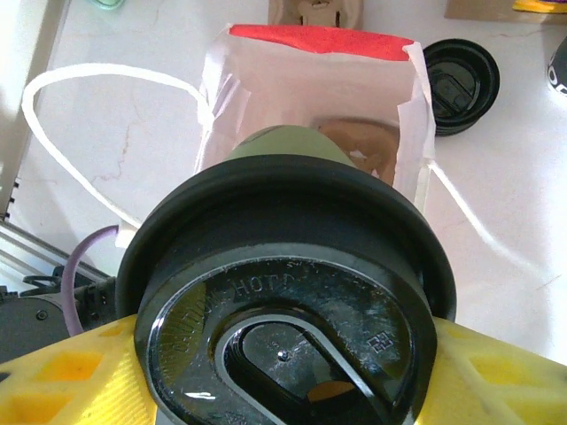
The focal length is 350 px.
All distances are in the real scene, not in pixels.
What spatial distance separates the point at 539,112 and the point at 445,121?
0.12 meters

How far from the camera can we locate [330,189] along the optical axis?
3.07 inches

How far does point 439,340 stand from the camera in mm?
79

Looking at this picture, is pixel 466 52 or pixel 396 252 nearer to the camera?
pixel 396 252

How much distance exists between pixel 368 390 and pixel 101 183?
0.57 m

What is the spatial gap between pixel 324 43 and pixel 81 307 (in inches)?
10.78

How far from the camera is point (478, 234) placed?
0.40 m

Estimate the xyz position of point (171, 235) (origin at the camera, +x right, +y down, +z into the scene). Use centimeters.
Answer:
(-2.7, 0.5, 8.4)

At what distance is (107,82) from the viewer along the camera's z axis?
1.826 feet

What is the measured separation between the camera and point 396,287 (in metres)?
0.07

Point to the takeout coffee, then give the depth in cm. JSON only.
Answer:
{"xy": [292, 301], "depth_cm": 7.6}

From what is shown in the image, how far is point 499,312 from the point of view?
0.39 metres

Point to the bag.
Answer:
(310, 84)

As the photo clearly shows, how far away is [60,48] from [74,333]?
0.56 metres

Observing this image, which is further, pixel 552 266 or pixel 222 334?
pixel 552 266

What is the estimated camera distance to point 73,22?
58.1cm

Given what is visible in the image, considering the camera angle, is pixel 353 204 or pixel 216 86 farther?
pixel 216 86

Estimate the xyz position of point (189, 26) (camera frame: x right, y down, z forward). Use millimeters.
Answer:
(-138, -277, 513)

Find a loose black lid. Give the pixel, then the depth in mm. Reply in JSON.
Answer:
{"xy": [461, 80], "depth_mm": 362}

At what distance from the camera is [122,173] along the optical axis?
0.54 meters
